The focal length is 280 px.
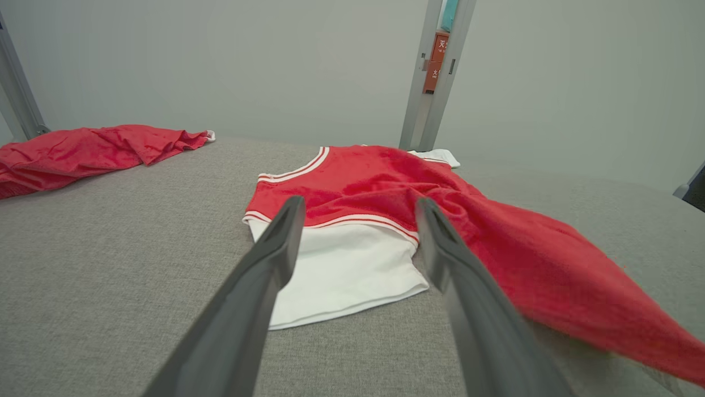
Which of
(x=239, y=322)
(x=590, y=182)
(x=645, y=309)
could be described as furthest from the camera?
(x=590, y=182)

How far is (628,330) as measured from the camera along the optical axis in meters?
0.152

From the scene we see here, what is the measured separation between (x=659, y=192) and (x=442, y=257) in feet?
2.259

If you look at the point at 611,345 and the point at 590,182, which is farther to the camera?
the point at 590,182

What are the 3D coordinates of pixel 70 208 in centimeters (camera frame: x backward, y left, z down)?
(-26.7, 28.7, 1.1)

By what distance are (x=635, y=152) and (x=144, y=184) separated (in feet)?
3.980

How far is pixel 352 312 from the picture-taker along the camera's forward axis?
0.207m

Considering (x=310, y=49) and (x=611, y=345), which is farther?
(x=310, y=49)

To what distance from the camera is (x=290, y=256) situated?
8.7cm

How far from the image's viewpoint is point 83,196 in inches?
11.29

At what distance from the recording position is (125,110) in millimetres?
698

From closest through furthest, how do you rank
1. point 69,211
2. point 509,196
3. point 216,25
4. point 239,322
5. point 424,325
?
point 239,322
point 424,325
point 69,211
point 509,196
point 216,25

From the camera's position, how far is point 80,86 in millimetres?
658

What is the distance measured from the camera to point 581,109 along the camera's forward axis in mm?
721

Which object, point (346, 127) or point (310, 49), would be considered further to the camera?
point (346, 127)

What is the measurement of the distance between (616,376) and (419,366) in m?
0.148

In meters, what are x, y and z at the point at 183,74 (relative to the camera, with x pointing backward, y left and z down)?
(-0.654, 0.413, -0.305)

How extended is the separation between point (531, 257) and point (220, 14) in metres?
0.731

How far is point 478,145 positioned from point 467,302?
0.798m

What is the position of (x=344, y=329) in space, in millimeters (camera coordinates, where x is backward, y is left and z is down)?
(-199, 5, 94)

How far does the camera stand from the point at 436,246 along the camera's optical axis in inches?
3.33

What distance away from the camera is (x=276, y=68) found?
0.656 meters

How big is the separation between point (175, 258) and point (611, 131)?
106.7 centimetres
